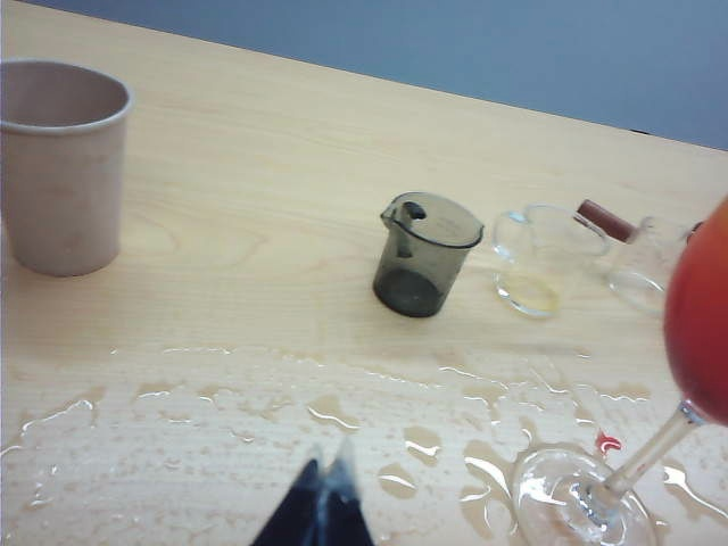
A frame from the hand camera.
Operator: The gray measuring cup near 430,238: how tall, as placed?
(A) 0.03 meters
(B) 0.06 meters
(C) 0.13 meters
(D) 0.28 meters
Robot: (B) 0.06 meters
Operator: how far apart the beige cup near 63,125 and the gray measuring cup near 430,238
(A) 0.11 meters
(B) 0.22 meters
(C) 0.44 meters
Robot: (B) 0.22 meters
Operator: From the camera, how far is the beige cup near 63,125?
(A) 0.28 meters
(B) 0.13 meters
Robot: (A) 0.28 meters
